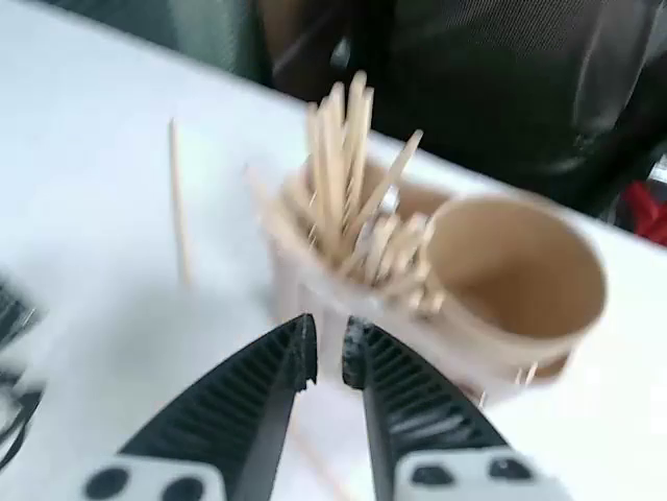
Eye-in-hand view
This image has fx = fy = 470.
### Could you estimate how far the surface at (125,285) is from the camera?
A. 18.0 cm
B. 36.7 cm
B.

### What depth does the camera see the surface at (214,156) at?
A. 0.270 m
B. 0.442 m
B.

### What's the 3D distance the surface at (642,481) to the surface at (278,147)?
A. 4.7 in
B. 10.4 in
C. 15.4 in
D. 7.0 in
C.

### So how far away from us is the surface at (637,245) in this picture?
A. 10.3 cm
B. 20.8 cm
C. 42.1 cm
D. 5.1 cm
C.

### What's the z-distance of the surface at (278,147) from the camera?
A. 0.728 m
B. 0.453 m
B.

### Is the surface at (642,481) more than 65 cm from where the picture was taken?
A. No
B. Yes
A.

